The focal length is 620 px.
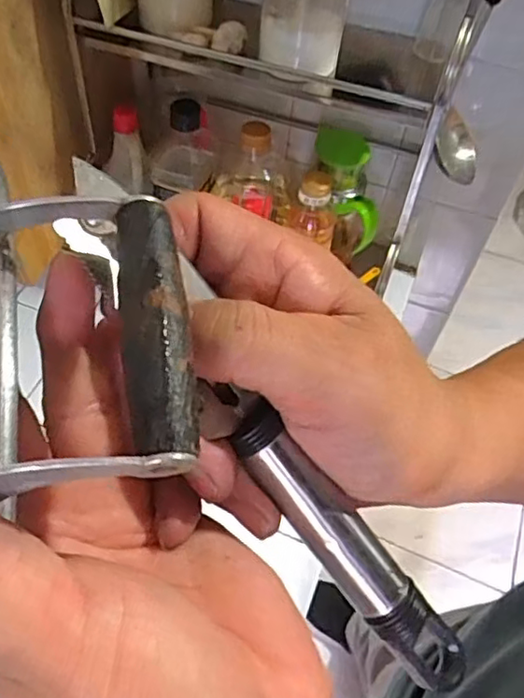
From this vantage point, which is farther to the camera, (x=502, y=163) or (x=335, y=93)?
(x=502, y=163)

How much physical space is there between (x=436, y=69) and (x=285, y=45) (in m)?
0.195

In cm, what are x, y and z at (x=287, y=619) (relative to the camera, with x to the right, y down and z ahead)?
(0.6, 7.0, 16.9)

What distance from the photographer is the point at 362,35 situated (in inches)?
27.01

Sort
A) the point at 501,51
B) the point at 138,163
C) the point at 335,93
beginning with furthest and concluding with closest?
the point at 138,163
the point at 501,51
the point at 335,93

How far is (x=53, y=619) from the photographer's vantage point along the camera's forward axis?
0.125 m

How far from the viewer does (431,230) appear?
89.4cm

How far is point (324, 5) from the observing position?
59.1cm

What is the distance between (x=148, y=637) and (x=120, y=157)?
0.721 metres

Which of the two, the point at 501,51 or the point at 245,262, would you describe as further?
the point at 501,51

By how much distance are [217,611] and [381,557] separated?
0.186 feet

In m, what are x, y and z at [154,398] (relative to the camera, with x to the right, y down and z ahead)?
(-0.024, 0.011, 0.135)

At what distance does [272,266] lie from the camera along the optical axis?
181 mm

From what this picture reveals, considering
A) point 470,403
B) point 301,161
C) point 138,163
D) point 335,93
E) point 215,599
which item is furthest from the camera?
point 301,161

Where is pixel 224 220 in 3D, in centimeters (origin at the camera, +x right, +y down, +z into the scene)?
(-1.1, -3.9, 18.3)

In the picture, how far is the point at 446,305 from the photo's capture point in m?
1.005

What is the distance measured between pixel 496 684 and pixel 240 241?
0.773ft

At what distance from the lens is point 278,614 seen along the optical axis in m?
0.169

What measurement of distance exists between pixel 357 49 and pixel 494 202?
11.79 inches

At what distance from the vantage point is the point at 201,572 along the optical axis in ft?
0.568

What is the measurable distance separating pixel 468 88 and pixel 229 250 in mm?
660

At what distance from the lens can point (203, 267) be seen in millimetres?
184

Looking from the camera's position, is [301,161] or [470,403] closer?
[470,403]
